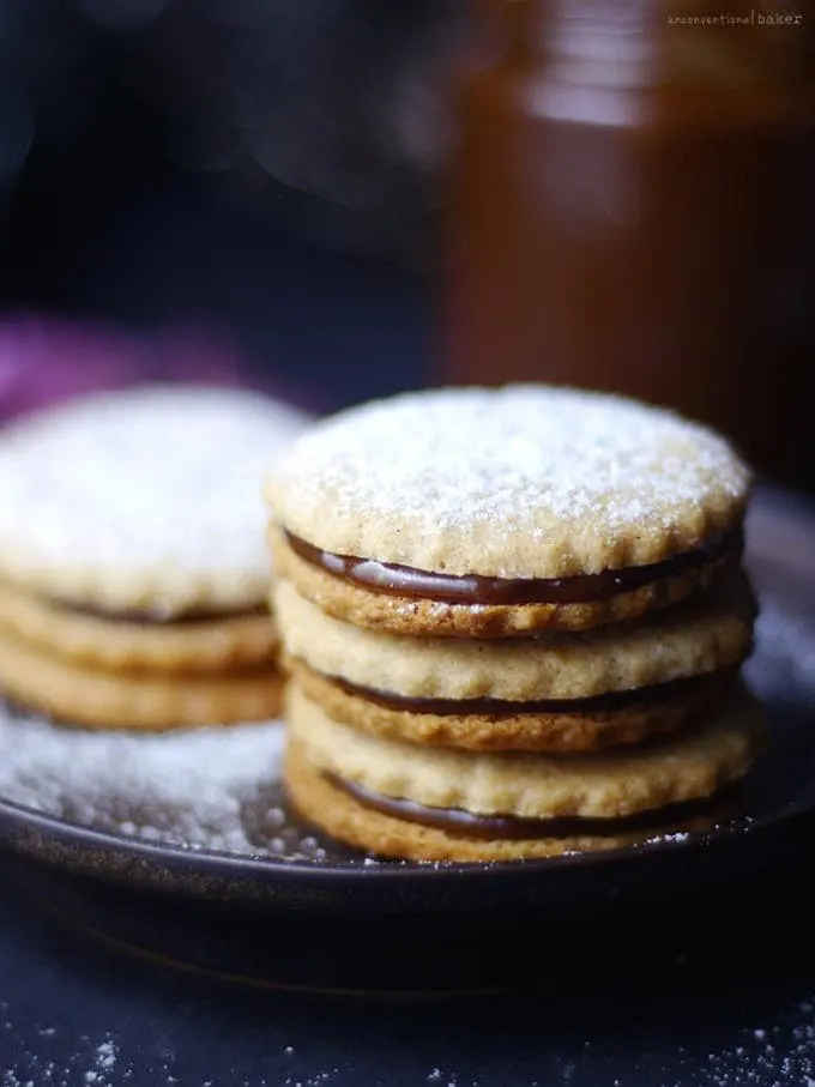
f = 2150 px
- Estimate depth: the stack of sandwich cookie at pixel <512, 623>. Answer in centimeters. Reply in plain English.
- Relative to the camera, the stack of sandwich cookie at pixel <512, 623> sits at a depth of 26.1 centimeters.
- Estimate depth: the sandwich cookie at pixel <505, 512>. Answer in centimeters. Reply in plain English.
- Relative to the camera, the sandwich cookie at pixel <505, 512> sits at a depth of 26.5 centimeters.
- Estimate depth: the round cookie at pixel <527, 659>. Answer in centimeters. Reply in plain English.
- Relative to the camera, the round cookie at pixel <527, 659> sits at a depth of 26.5 centimeters.
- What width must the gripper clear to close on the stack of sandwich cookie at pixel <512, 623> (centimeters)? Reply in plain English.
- For the stack of sandwich cookie at pixel <512, 623>, the width is 6.0 centimeters.
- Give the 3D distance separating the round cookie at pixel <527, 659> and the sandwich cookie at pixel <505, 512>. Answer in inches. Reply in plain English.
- A straight line from the round cookie at pixel <527, 659> to the sandwich cookie at pixel <505, 512> would be 0.7 inches long.
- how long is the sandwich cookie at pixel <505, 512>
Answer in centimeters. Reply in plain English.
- Along its longest axis, the sandwich cookie at pixel <505, 512> measures 5.9 centimeters.
